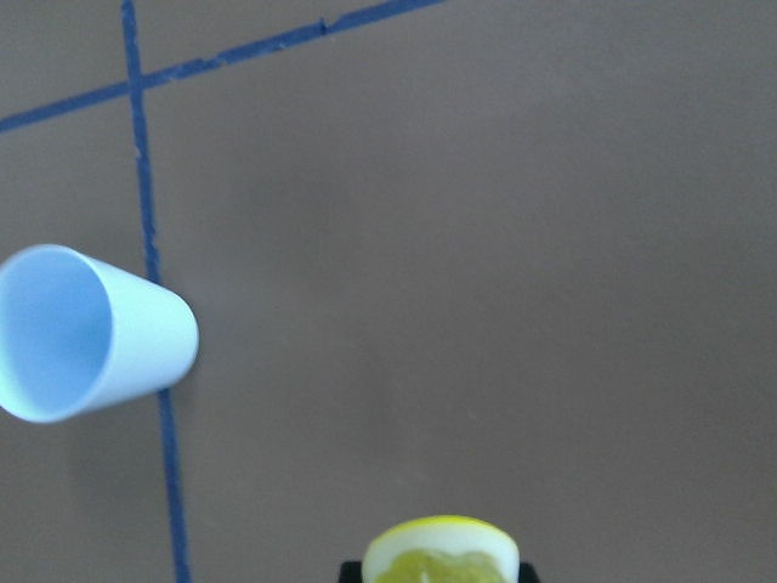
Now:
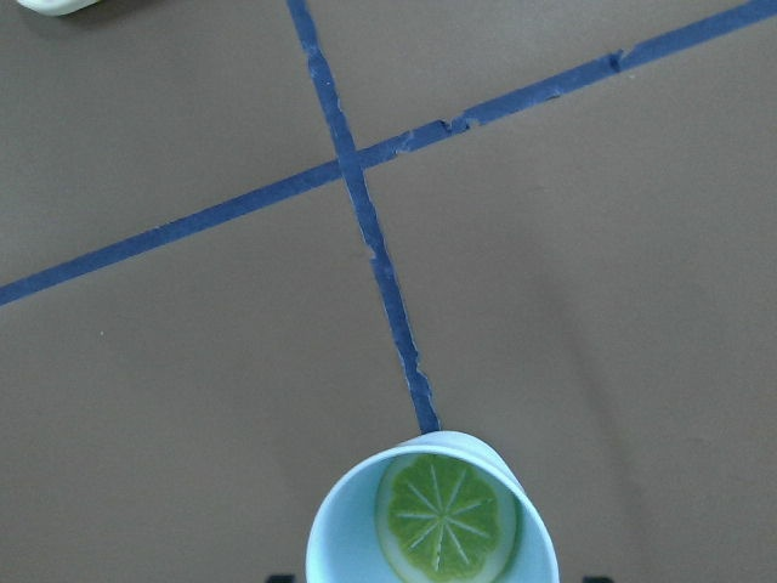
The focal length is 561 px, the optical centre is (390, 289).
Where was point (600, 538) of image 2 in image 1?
[251, 381]
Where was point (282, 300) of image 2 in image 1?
[71, 182]
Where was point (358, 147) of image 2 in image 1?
[143, 73]
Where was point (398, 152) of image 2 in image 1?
[169, 79]
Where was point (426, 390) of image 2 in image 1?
[156, 259]
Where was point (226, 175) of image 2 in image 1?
[51, 85]
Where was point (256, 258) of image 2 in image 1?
[60, 149]
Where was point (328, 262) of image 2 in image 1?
[107, 157]
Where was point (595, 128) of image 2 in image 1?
[303, 74]
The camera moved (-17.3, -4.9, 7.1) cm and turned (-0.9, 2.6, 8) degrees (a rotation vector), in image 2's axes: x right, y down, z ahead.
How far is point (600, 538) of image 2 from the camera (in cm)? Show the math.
Match in image 1: (251, 381)
Lens distortion: small
Corrected for the turn = (251, 381) rotated by (0.9, -2.6, -8) degrees = (238, 393)
Disparity in x = 238 - 600 = -362 px
Pixels from centre = 238 - 390 = -152 px
Depth = (focal length × move right - pixels from centre × move ahead) / disparity = (561 × (-17.3) - (-152) × 7.1) / (-362) = (-9705.3 - (-1079.2)) / (-362) = -8626.1 / (-362) = 23.8 cm
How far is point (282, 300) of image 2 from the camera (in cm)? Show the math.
Match in image 1: (71, 182)
Lens distortion: small
Corrected for the turn = (71, 182) rotated by (0.9, -2.6, -8) degrees = (23, 218)
Disparity in x = 23 - 282 = -259 px
Pixels from centre = 23 - 390 = -367 px
Depth = (focal length × move right - pixels from centre × move ahead) / disparity = (561 × (-17.3) - (-367) × 7.1) / (-259) = (-9705.3 - (-2605.7)) / (-259) = -7099.6 / (-259) = 27.4 cm
